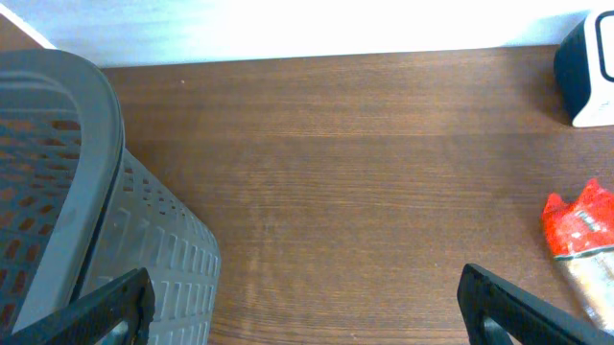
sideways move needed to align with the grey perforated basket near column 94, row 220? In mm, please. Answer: left by 96
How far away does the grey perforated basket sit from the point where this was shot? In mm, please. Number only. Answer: 139
